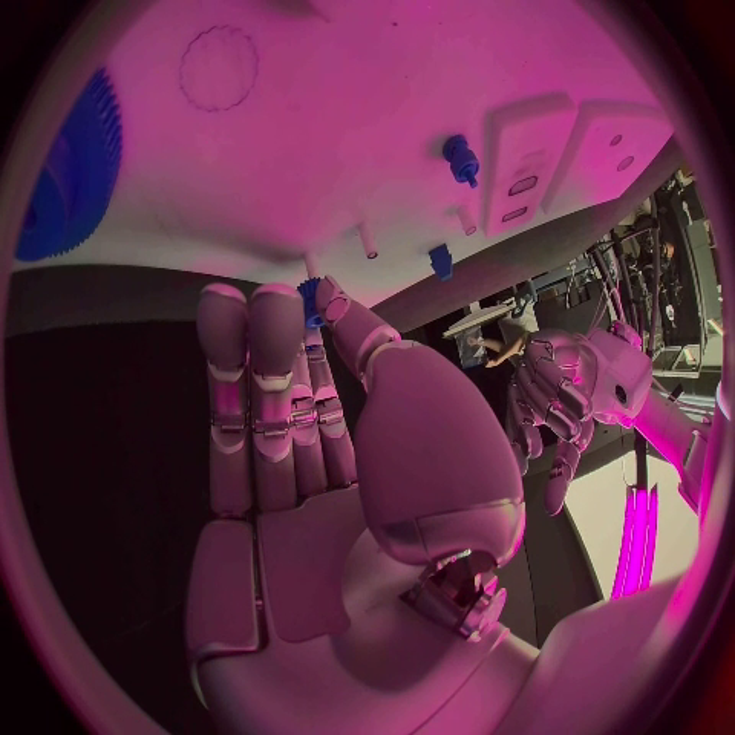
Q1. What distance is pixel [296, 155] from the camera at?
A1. 61mm

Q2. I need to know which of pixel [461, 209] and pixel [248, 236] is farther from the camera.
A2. pixel [461, 209]

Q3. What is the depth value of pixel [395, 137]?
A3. 65mm

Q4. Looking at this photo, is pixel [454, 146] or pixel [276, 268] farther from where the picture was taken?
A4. pixel [276, 268]

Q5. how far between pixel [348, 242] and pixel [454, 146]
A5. 80mm

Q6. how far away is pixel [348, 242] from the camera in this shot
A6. 129mm

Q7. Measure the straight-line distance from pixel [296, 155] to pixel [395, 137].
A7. 41mm

